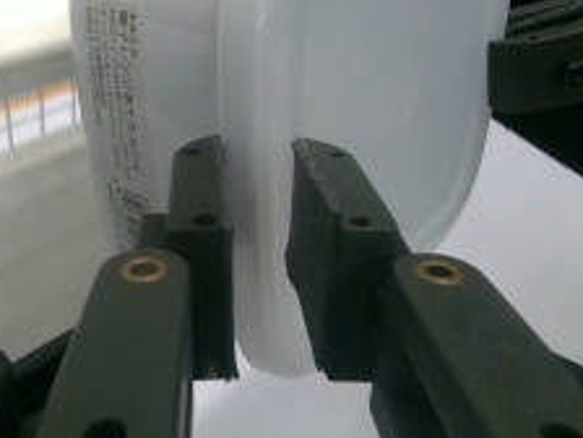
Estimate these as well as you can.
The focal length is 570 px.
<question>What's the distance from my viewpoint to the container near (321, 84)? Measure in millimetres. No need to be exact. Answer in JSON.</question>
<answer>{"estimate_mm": 142}</answer>
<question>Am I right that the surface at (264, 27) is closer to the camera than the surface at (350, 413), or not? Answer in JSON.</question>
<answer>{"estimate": true}</answer>
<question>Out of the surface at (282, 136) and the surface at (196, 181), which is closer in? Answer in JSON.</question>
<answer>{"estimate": "surface at (196, 181)"}</answer>
